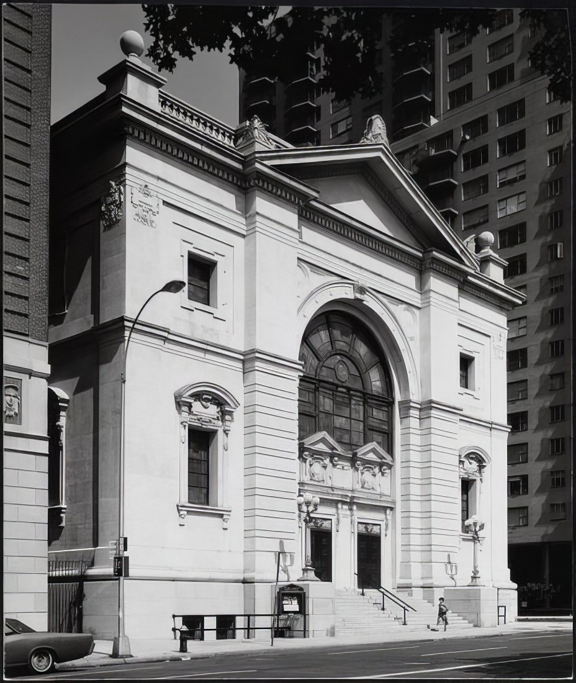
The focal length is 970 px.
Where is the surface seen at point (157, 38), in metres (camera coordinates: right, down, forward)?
(-1.70, -3.93, 12.62)

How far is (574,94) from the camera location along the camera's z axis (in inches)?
475

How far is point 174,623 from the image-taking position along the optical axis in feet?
91.8

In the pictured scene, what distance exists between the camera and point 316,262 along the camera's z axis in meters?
36.6

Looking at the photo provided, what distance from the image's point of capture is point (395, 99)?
77.0 ft

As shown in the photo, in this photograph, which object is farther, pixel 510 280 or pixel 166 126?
pixel 510 280

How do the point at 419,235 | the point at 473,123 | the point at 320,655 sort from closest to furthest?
the point at 320,655 → the point at 473,123 → the point at 419,235

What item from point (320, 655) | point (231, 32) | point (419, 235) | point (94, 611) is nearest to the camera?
point (231, 32)

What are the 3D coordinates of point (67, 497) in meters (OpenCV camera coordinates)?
(-6.39, 4.52, 28.16)

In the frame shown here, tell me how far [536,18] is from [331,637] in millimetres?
22920

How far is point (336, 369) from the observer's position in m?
38.1

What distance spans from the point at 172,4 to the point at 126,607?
19.2m

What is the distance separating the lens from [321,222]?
121 ft

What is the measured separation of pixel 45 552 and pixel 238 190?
15.6 metres

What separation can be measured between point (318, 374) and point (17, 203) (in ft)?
56.3

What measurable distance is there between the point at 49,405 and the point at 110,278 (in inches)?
162

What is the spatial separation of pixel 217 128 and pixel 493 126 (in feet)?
31.3

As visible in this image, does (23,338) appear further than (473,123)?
No

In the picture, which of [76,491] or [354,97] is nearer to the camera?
[354,97]

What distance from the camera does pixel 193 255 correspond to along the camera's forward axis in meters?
31.3

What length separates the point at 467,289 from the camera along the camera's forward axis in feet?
148

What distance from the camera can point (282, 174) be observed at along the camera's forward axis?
3362 centimetres

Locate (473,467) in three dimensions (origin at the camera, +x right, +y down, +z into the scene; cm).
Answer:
(844, 575, 4428)
